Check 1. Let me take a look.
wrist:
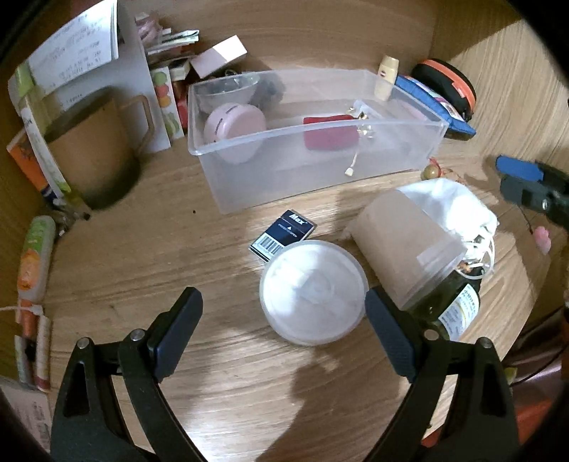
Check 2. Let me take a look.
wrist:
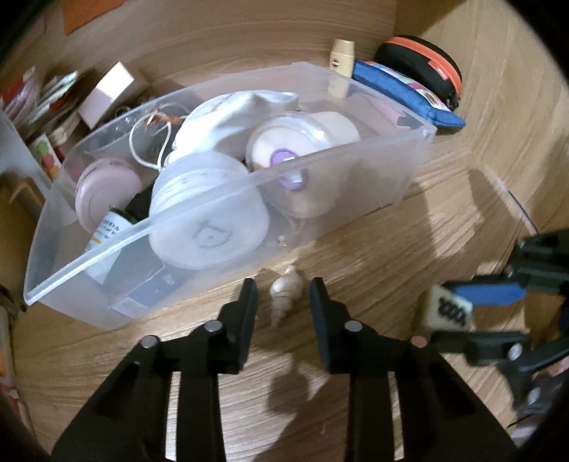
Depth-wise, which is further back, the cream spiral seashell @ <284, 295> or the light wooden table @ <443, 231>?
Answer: The light wooden table.
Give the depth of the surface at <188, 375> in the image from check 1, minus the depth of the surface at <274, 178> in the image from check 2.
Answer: 1.4 in.
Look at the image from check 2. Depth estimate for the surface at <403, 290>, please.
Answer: Approx. 4.9 in.
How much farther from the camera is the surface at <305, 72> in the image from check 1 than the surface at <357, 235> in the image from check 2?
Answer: 3.6 in.
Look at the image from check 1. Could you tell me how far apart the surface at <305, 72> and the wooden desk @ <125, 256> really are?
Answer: Approx. 12.3 in.
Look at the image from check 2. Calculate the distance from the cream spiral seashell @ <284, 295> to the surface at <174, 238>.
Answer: Approx. 2.6 in.
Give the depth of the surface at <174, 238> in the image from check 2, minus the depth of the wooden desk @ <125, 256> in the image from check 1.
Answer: -3.5 in.
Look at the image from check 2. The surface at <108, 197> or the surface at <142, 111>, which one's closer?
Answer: The surface at <108, 197>.
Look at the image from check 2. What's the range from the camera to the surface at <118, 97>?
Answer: Approx. 5.6 in.
